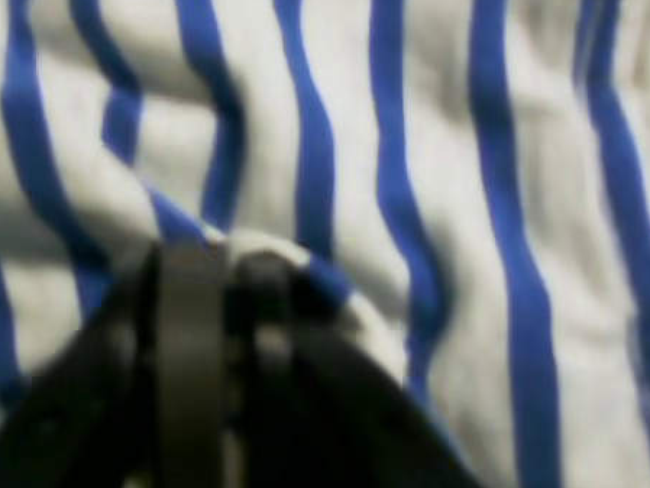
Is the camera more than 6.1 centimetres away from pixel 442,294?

Yes

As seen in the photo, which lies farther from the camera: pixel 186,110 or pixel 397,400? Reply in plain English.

Pixel 186,110 is further away.

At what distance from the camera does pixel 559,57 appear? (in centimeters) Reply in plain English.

Looks like 13.6 centimetres.

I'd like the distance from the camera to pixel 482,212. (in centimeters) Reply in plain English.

13.2 centimetres.

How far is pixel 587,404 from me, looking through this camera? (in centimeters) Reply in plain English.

Roughly 12.4 centimetres.

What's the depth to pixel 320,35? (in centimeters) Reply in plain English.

The camera is 13.7 centimetres from pixel 320,35.

